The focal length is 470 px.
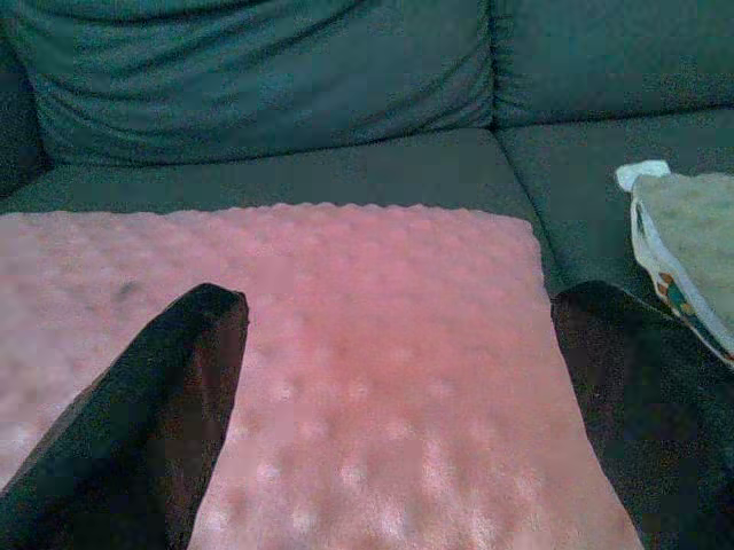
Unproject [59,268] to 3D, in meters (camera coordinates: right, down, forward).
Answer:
(-0.133, 0.000, 0.197)

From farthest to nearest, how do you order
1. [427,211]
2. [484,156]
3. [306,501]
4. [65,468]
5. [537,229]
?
[484,156] → [537,229] → [427,211] → [306,501] → [65,468]

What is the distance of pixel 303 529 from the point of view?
0.398 ft

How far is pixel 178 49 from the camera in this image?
428 millimetres

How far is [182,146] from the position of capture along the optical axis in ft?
1.543

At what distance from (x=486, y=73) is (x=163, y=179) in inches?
13.64

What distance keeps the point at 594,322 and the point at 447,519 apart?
7.1 centimetres

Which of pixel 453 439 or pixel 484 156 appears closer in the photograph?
pixel 453 439

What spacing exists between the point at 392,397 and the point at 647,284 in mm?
221

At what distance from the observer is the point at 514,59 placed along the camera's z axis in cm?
47.8

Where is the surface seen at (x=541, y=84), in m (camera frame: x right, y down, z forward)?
(0.182, -0.194, 0.478)

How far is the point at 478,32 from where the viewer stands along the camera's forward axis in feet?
1.523

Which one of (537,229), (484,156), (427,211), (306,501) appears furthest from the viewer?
(484,156)

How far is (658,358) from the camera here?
0.223 feet

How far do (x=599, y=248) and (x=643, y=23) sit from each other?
0.865 ft

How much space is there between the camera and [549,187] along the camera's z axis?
1.316ft

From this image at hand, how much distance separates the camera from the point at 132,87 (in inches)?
17.50

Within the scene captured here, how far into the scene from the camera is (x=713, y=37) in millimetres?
430

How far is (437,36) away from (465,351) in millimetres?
394

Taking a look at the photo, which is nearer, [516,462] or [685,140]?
[516,462]

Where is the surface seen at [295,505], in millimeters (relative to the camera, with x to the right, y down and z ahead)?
(-20, 65, 125)

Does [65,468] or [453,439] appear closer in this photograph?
[65,468]

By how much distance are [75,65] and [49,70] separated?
1.43 inches
